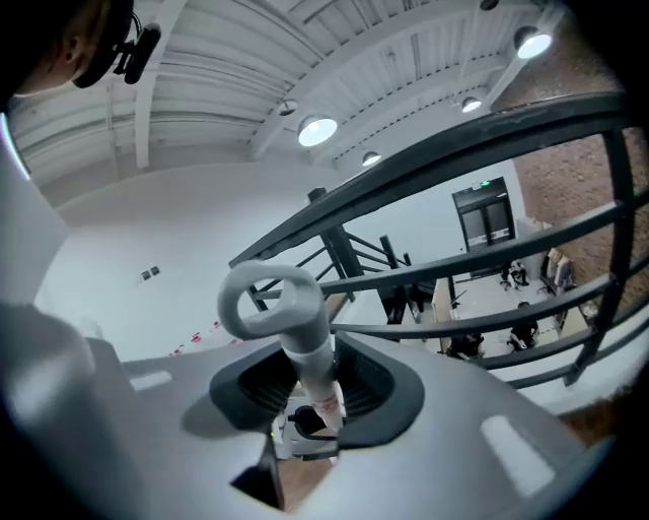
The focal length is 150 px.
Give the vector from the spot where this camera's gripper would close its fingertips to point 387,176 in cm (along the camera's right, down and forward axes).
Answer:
(12.3, -19.1, 12.8)

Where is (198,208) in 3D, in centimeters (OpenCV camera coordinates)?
(-164.6, -64.0, 168.7)

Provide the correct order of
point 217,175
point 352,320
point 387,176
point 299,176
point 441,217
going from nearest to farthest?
point 387,176 → point 352,320 → point 217,175 → point 299,176 → point 441,217

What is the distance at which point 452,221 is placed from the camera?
3991 mm

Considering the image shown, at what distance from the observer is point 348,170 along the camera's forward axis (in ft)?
16.236

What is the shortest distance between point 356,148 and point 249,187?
4.062 meters

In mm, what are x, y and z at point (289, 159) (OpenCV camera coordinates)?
(-738, -2269, 3227)

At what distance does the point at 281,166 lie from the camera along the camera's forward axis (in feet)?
9.781

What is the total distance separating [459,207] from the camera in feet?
12.412

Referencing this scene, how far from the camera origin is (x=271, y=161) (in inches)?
109.55

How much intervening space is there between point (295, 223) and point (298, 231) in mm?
23

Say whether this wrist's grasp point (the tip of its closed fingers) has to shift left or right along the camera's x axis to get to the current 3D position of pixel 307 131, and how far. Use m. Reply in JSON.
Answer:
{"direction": "left", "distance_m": 0.143}

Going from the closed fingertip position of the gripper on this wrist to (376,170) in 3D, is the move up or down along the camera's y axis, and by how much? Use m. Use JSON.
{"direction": "up", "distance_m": 0.205}

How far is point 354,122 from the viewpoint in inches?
112.49

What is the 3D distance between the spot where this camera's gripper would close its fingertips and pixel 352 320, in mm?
1311

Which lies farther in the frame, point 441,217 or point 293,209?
point 441,217

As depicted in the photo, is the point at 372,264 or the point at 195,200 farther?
the point at 372,264

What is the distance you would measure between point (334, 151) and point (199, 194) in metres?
4.215

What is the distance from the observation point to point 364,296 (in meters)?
1.563

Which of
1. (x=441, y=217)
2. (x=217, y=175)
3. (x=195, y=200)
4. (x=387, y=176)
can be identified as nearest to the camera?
(x=387, y=176)

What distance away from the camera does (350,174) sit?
4.975m

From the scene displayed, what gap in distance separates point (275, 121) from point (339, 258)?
7.666ft

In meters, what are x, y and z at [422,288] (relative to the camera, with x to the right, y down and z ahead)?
(3.137, 1.008, 4.182)

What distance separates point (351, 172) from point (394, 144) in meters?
1.711

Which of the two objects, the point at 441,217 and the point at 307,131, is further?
the point at 441,217

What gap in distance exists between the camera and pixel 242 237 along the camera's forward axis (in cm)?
213.1

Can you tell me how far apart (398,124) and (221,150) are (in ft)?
16.107
